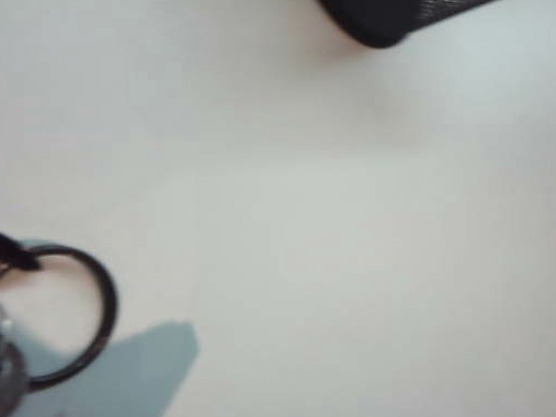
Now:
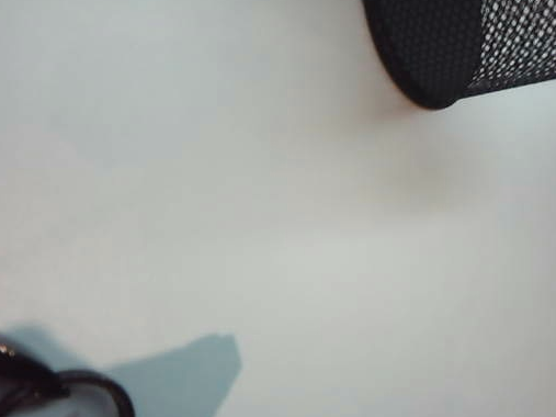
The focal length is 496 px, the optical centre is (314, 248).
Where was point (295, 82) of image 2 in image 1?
[230, 21]
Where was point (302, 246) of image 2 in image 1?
[248, 177]
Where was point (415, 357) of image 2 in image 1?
[377, 286]
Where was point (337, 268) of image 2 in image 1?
[287, 199]
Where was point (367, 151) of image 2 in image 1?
[313, 88]
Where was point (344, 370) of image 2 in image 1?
[302, 294]
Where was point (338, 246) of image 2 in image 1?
[287, 178]
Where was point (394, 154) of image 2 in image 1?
[342, 91]
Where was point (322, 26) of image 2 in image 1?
out of view
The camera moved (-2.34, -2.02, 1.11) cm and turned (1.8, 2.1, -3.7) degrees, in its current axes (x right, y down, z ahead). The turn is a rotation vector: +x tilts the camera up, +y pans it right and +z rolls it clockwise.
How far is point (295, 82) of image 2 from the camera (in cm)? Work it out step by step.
Match in image 1: (230, 21)
Lens distortion: small
Corrected for the turn = (230, 21) rotated by (-1.8, -2.1, 3.7) degrees = (227, 33)
Disparity in x = 227 - 295 = -68 px
Pixels from centre = 227 - 314 = -87 px
Depth = (focal length * move right - pixels from centre * move ahead) / disparity = (496 * (-2.34) - (-87) * 1.11) / (-68) = (-1160.64 - (-96.57)) / (-68) = -1064.07 / (-68) = 15.6 cm
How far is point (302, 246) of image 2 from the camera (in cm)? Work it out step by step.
Match in image 1: (248, 177)
Lens distortion: small
Corrected for the turn = (248, 177) rotated by (-1.8, -2.1, 3.7) degrees = (234, 188)
Disparity in x = 234 - 302 = -68 px
Pixels from centre = 234 - 314 = -80 px
Depth = (focal length * move right - pixels from centre * move ahead) / disparity = (496 * (-2.34) - (-80) * 1.11) / (-68) = (-1160.64 - (-88.8)) / (-68) = -1071.84 / (-68) = 15.8 cm
